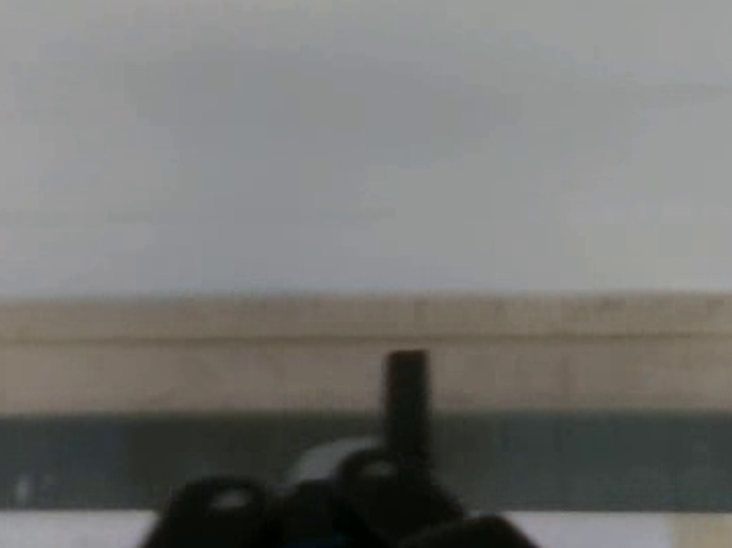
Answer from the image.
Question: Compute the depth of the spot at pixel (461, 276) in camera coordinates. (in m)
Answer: It's 0.231 metres away.

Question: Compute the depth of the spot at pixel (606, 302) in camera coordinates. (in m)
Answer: It's 0.228 metres away.

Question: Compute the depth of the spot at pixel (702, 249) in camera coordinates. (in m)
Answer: It's 0.230 metres away.

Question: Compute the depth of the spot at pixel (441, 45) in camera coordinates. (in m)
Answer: It's 0.270 metres away.

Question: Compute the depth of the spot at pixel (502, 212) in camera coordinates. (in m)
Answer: It's 0.240 metres away.

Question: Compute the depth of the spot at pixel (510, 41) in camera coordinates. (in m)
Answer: It's 0.268 metres away.

